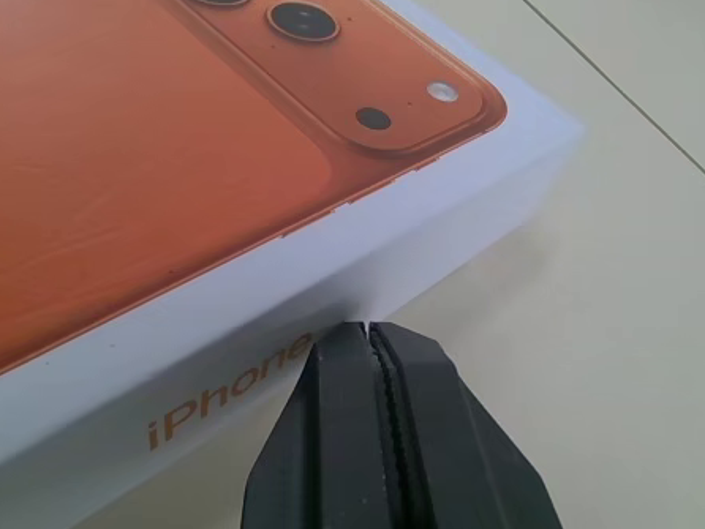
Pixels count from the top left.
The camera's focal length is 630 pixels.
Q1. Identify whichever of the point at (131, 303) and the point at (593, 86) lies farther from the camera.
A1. The point at (593, 86)

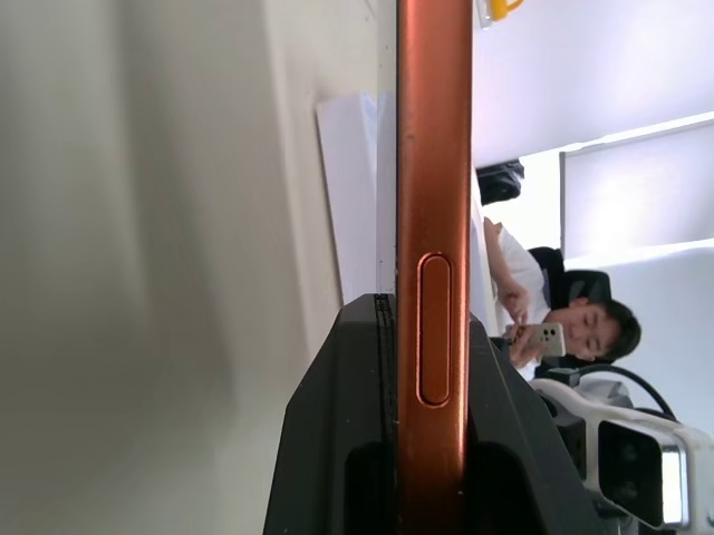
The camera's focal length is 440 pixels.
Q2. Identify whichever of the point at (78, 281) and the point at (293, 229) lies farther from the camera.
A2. The point at (293, 229)

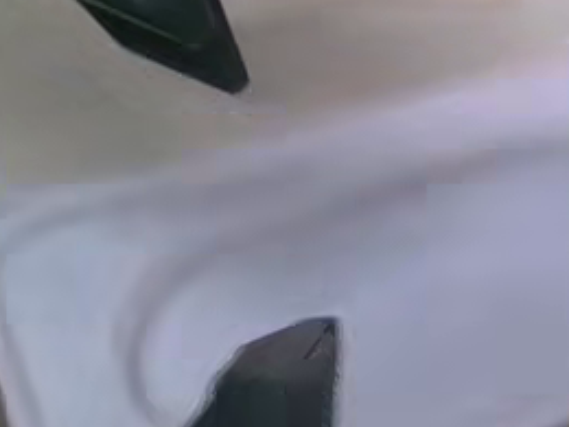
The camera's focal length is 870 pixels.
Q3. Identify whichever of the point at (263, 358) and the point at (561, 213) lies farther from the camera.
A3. The point at (561, 213)

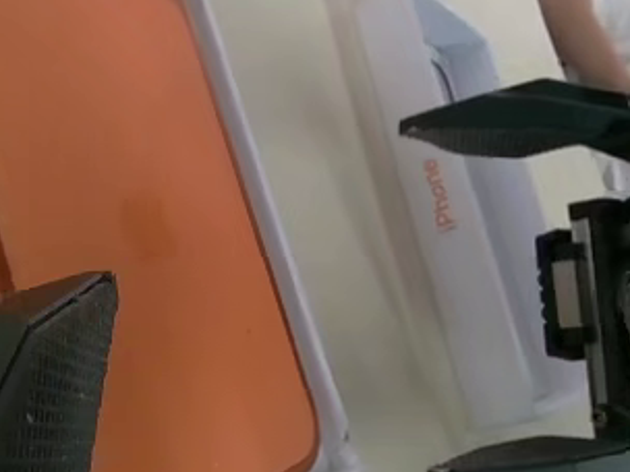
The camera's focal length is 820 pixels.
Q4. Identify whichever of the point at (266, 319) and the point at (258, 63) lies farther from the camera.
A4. The point at (258, 63)

